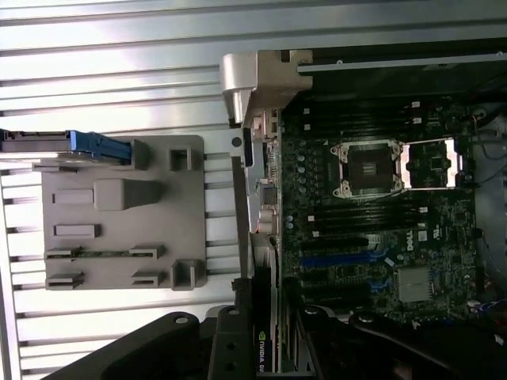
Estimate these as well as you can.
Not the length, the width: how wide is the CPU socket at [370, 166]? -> about 8.0 centimetres
